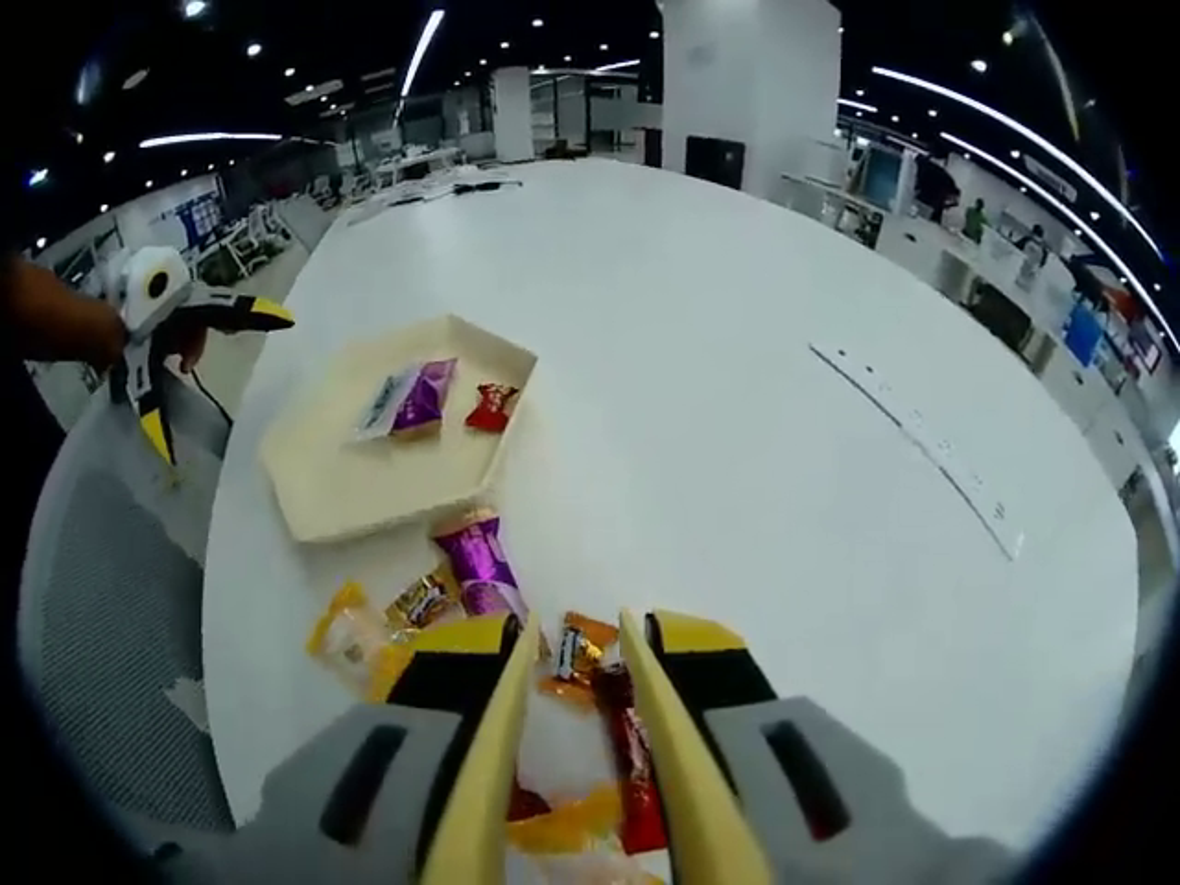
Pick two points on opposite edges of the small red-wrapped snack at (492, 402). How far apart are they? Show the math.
Actual size ≈ 3.3 cm
Endpoints: (483, 430), (499, 385)
Size in the image = √((499 - 483)² + (430 - 385)²) = 48 px
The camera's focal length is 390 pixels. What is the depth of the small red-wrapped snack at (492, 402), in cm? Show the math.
Distance from the camera = focal length × actual size / size in the image = 390 × 3.3 / 48 = 26.8 cm
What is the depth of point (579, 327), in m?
0.355
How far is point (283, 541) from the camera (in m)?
0.204
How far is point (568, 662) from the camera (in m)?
0.154
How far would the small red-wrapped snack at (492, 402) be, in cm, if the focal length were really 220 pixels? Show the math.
Distance from the camera = focal length × actual size / size in the image = 220 × 3.3 / 48 = 15.1 cm
